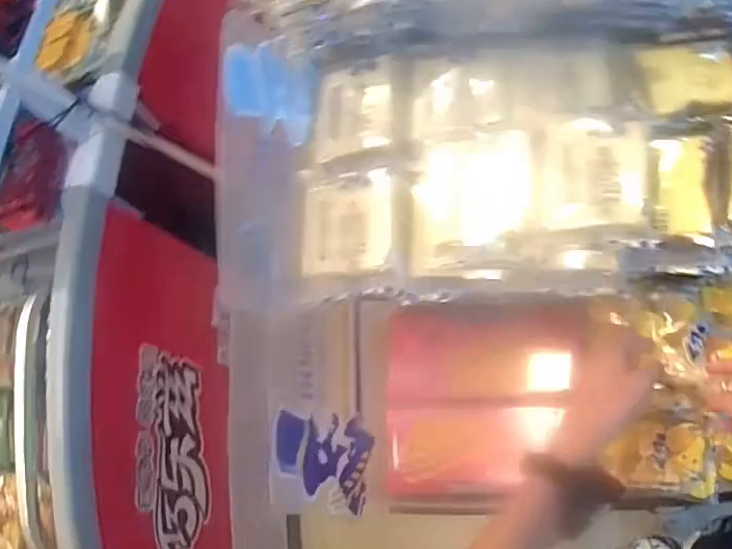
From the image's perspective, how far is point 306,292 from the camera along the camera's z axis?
0.636 m

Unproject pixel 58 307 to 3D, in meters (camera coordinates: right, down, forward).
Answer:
(-0.546, 0.046, 1.025)

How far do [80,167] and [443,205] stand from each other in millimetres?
765

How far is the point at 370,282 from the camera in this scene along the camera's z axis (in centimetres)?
60.7

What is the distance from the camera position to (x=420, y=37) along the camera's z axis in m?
0.612

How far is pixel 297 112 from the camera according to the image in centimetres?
67.5

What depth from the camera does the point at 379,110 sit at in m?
0.648

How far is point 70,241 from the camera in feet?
3.435

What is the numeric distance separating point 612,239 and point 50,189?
95.3 centimetres

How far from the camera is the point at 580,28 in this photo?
56.4cm

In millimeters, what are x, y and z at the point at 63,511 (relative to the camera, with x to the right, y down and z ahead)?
(-514, 355, 900)

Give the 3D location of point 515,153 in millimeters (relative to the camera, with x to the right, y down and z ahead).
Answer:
(136, -114, 577)

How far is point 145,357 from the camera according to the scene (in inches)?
45.75

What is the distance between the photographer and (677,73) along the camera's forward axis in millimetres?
562
